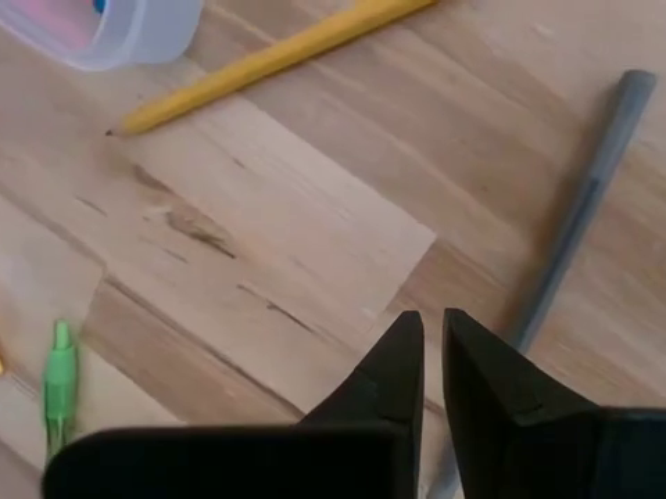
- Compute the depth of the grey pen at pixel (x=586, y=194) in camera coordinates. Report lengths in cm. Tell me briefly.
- Looks like 11.7cm.
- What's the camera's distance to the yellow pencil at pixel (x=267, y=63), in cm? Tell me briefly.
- It's about 14.2cm away.
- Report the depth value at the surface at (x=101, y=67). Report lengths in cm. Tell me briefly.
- 13.1cm.
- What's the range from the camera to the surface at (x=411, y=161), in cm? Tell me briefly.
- The camera is 13.5cm from the surface at (x=411, y=161).
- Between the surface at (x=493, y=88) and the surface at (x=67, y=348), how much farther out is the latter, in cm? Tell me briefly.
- Something like 8.5cm.
